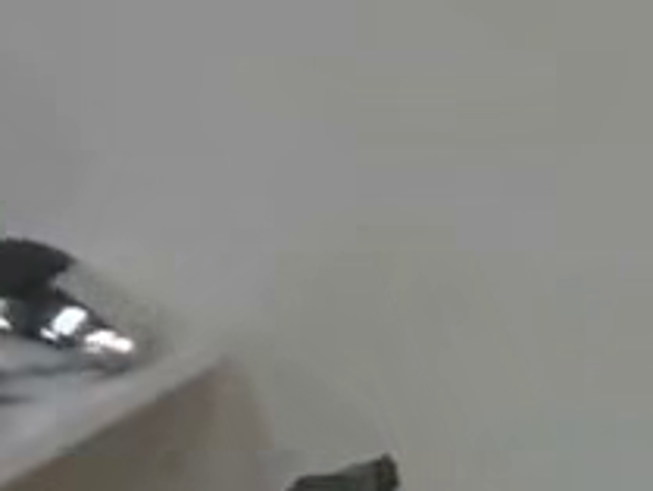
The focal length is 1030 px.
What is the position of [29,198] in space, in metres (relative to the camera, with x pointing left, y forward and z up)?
(0.203, 0.790, 0.033)

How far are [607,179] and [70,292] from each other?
35.6cm

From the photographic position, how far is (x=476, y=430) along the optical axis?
2.335 feet

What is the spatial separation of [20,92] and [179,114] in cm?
11.7

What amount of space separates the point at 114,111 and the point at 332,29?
16.7cm

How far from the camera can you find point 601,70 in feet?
2.138

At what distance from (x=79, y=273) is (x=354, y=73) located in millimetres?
224

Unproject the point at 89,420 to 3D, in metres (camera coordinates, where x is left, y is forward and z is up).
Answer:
(0.124, 0.603, -0.095)

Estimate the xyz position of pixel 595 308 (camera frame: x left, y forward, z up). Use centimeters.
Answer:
(-18.0, 67.3, -4.2)

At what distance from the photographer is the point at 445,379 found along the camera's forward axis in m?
0.714

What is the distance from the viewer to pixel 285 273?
0.739 m

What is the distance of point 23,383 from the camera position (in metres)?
0.706

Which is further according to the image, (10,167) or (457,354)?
(10,167)

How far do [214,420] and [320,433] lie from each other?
0.257 ft

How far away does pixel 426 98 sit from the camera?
69.1 centimetres

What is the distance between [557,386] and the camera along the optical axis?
2.259ft

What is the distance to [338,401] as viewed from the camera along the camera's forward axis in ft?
2.430

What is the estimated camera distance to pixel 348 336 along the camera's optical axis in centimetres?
73.1

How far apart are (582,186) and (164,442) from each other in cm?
35.6
